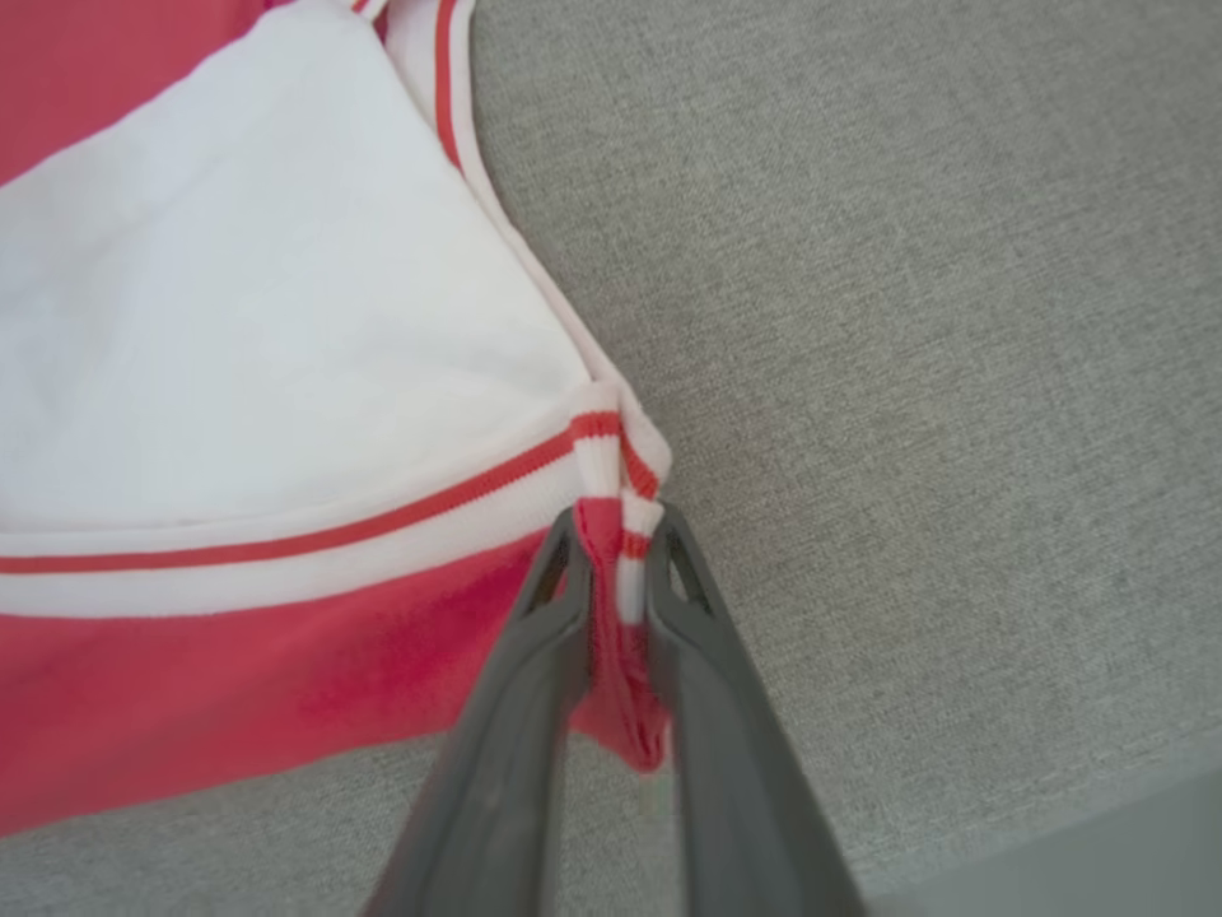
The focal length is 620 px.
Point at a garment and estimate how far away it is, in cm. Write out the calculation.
Position in the image: (228, 373)
Endpoints: (162, 93), (261, 772)
Span in the image = sqrt((261 - 162)**2 + (772 - 93)**2) = 686 px
Actual span ~ 16.0 cm
Distance from the camera = focal length * actual span / span in the image = 620 * 16.0 / 686 = 14.5 cm
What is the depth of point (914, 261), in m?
0.129
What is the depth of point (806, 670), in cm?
12.7
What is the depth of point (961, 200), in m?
0.130
